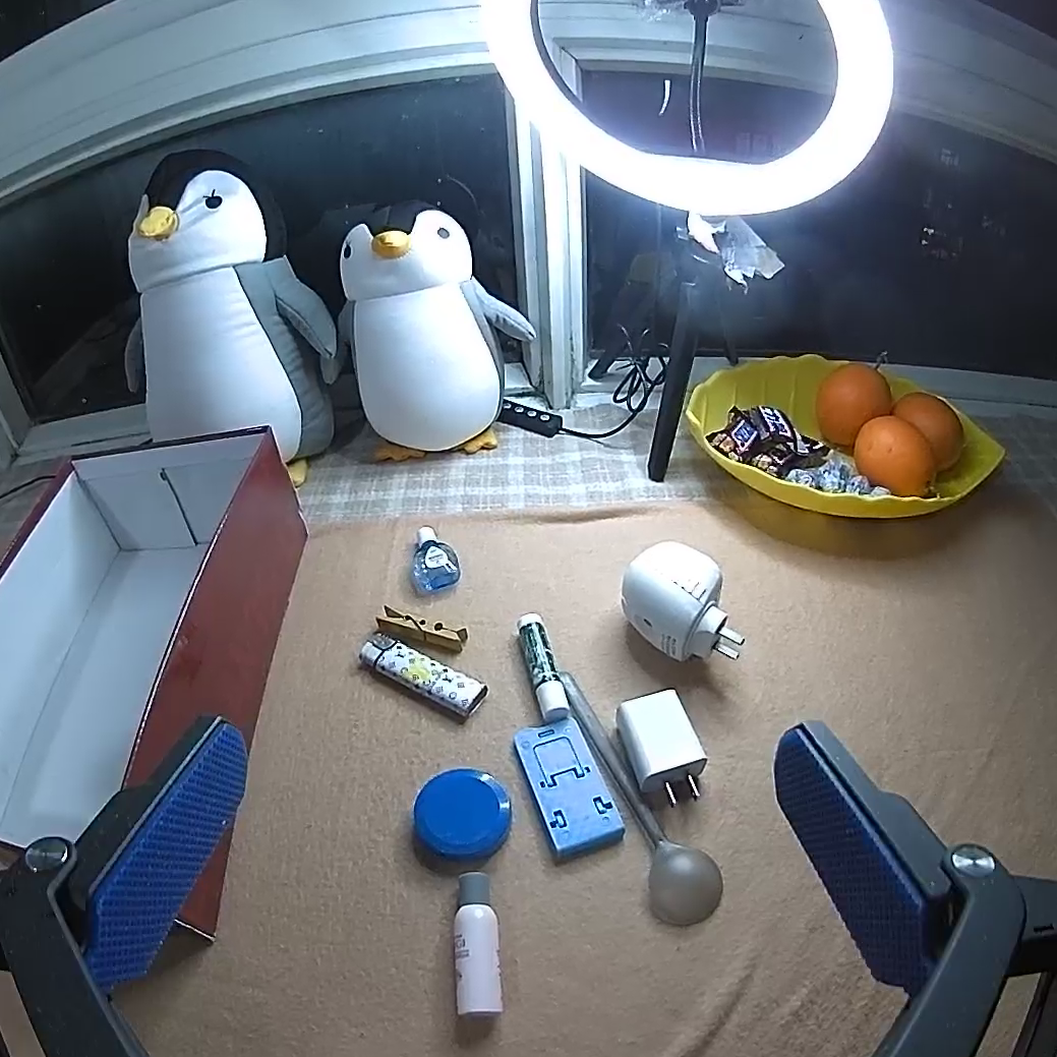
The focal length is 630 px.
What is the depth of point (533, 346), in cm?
56.8
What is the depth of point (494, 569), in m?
0.439
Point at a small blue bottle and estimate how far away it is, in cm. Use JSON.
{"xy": [433, 572], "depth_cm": 42.0}
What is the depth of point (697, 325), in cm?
45.5
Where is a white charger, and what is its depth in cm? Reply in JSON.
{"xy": [670, 586], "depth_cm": 34.9}
